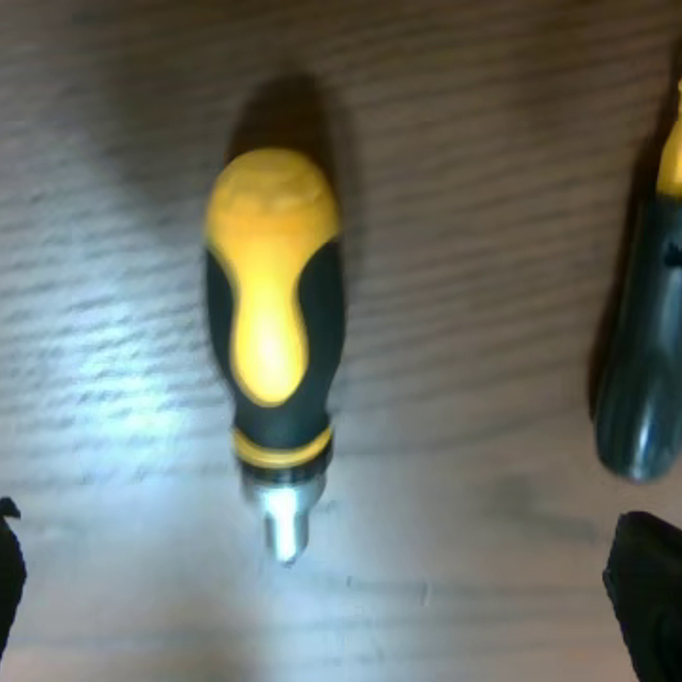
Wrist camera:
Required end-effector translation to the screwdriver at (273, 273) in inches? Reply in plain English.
0.3 inches left, 1.4 inches up and 1.4 inches forward, relative to the hand.
